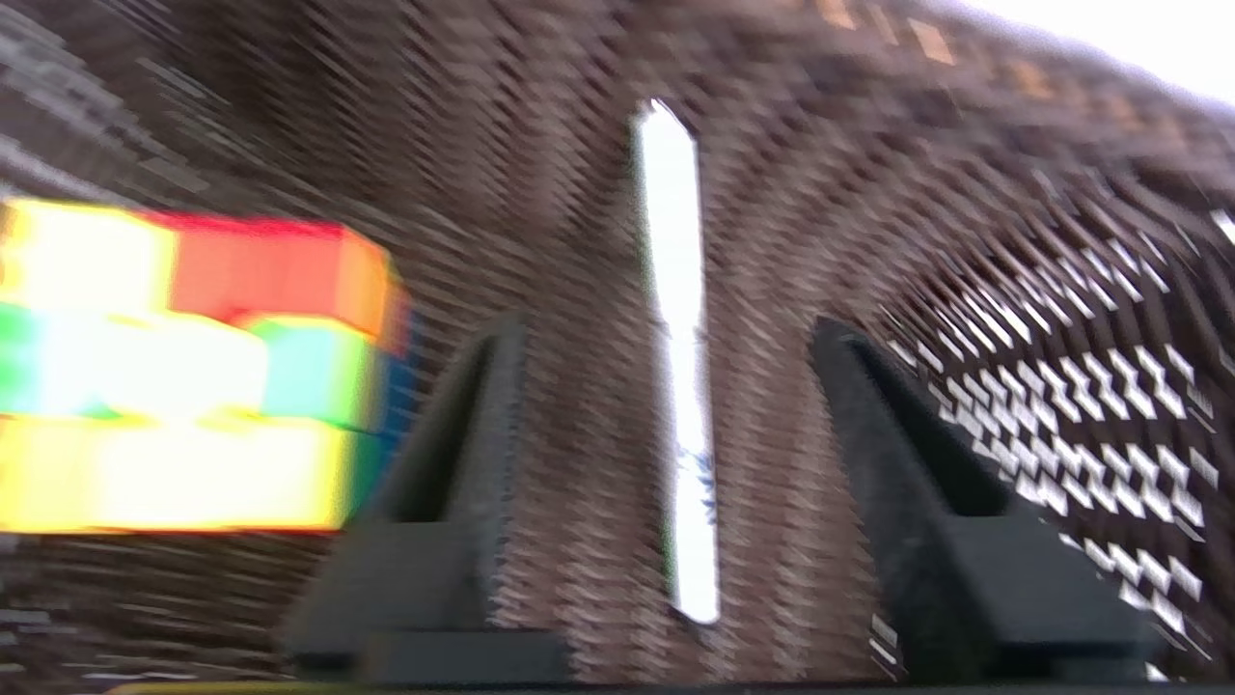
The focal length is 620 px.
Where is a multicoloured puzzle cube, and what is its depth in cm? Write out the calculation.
Position in the image: (183, 371)
Edges: (202, 216), (202, 531)
Span in the image = 531 - 216 = 315 px
Real span: about 5.9 cm
Distance from the camera = focal length * real span / span in the image = 620 * 5.9 / 315 = 11.6 cm
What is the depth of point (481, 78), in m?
0.137
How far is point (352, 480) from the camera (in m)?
0.123
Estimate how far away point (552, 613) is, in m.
0.176
